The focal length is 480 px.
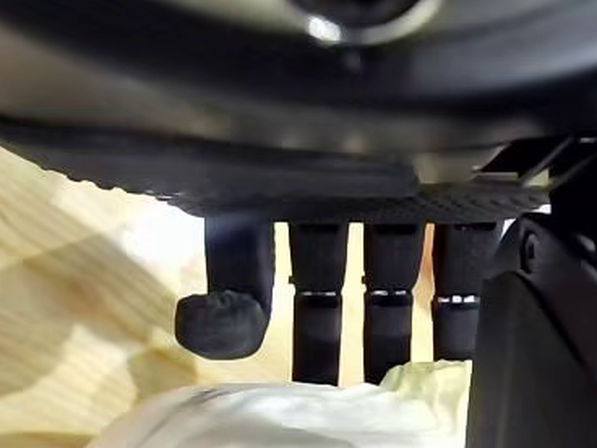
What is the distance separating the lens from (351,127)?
51 millimetres

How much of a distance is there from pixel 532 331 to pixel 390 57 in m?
0.032

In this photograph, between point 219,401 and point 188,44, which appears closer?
point 188,44

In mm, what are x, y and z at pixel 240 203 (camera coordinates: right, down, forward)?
(-10, -3, 89)

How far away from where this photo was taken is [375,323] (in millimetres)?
147

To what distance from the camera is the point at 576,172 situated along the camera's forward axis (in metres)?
0.055

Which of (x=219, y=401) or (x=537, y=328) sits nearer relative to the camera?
(x=537, y=328)

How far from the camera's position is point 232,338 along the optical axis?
113 millimetres

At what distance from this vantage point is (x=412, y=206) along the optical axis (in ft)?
0.279

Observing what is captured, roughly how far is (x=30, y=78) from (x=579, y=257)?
5.6cm

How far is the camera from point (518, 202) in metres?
0.077

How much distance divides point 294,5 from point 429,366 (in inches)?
4.01

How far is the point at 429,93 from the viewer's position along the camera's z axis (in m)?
0.046

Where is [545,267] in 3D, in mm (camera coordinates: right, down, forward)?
(27, 5, 51)

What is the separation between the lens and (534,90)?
0.044 meters

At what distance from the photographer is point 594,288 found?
0.041 m

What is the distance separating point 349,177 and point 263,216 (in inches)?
1.93

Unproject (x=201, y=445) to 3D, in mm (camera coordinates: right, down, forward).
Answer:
(-17, 39, 82)

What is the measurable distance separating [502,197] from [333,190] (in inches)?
1.09

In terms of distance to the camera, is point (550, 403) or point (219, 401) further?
point (219, 401)

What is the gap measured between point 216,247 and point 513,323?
80mm
